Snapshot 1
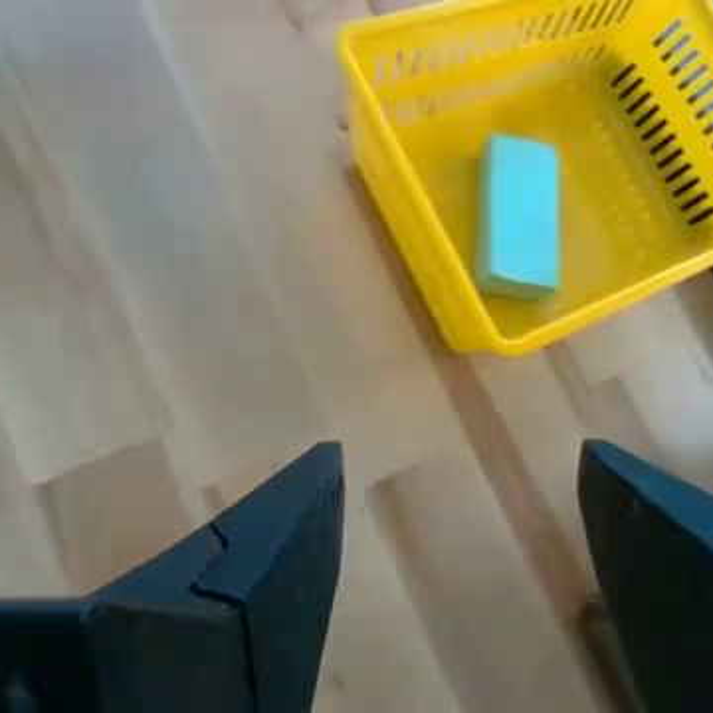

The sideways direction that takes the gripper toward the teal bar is right.
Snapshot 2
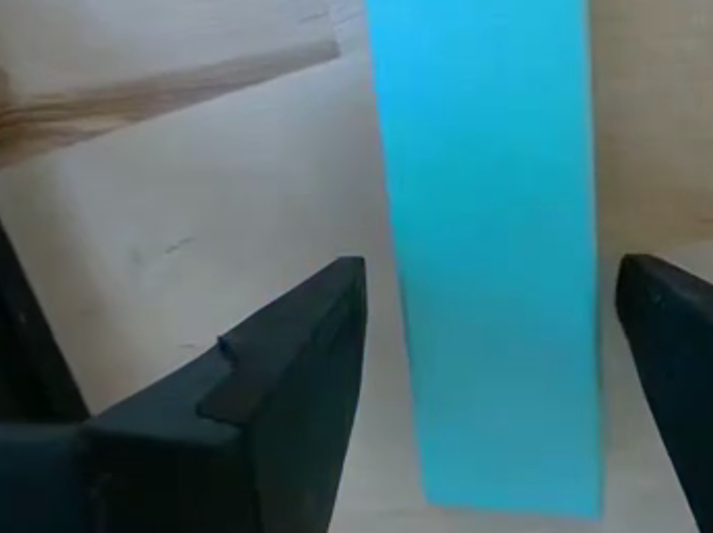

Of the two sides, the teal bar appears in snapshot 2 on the right.
